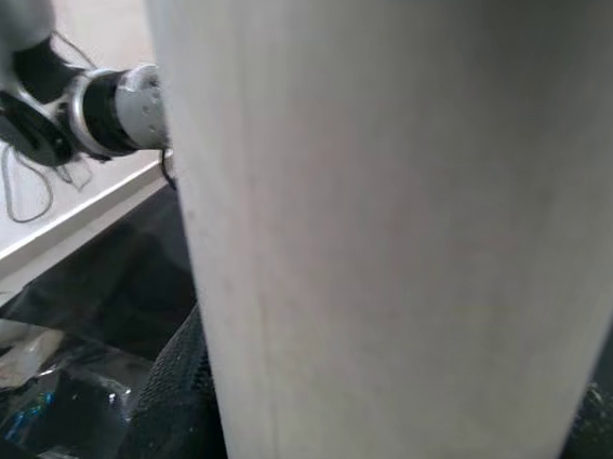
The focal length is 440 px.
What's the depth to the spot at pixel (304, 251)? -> Looks like 4.8 centimeters.
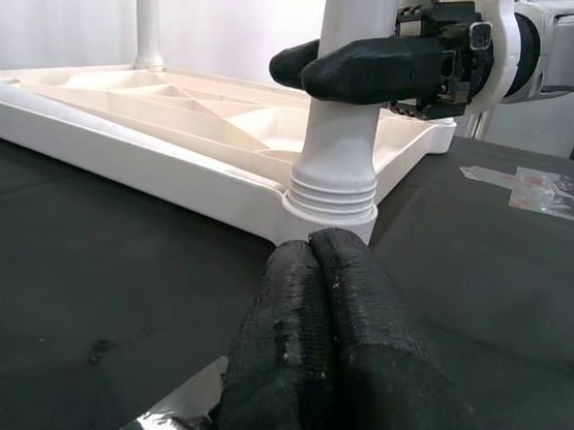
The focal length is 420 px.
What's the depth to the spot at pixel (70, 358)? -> Looks like 17.4 centimeters.
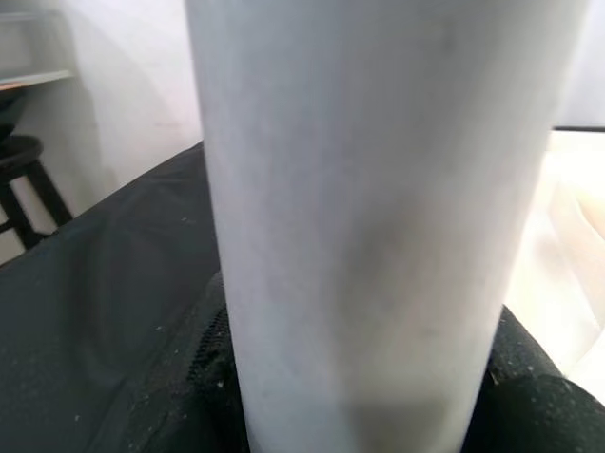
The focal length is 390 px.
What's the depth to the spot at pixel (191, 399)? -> Looks like 5.6 centimeters.
